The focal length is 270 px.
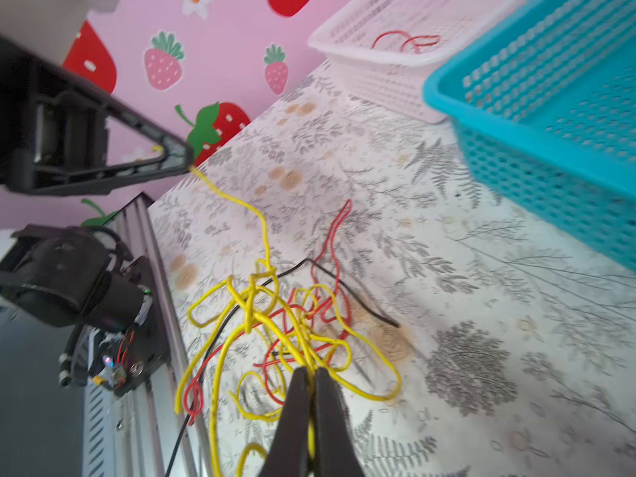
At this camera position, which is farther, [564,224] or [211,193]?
[211,193]

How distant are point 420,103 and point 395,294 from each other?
22.3 cm

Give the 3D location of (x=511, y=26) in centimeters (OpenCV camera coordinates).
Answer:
(17.1, -17.6, 23.6)

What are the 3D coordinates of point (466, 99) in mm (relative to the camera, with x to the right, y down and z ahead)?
(139, -123, 252)

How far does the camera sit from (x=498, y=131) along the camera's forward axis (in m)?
0.178

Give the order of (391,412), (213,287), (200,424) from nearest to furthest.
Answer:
1. (391,412)
2. (200,424)
3. (213,287)

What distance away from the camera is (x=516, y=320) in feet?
0.686

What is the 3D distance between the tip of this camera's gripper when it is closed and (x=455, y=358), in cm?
16.4

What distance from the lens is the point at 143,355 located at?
0.317 meters

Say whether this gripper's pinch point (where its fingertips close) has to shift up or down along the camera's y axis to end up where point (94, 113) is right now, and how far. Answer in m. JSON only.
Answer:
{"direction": "up", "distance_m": 0.115}

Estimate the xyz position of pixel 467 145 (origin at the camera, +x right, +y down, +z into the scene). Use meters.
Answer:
(0.135, -0.079, 0.244)

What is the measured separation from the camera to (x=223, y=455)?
0.236 meters

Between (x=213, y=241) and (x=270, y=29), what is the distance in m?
0.462

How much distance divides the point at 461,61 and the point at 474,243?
6.01 inches

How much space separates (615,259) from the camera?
0.201 metres

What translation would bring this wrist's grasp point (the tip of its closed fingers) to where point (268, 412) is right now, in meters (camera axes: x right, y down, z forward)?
(-0.042, 0.096, 0.146)

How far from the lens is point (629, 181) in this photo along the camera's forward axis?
132mm

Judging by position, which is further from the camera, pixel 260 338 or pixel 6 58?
pixel 260 338

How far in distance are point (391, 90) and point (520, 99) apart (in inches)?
5.70

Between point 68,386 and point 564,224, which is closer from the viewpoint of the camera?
point 564,224

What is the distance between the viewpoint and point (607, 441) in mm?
162

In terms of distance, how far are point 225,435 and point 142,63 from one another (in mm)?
574

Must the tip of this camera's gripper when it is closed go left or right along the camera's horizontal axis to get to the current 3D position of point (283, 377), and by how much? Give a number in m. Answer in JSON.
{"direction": "left", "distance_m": 0.030}

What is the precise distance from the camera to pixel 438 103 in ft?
0.707

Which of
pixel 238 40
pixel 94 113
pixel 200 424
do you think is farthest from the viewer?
pixel 238 40

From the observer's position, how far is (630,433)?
16.1 centimetres

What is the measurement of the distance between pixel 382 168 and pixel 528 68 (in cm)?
16.6
